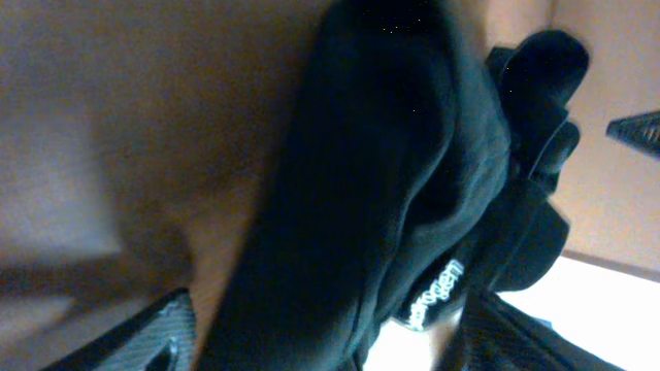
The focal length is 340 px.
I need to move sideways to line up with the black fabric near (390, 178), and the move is 2.4 centimetres to the right.
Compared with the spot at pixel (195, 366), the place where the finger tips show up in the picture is higher.
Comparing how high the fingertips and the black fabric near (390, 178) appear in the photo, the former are lower.
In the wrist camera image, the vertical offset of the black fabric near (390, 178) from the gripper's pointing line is 1.7 centimetres up.
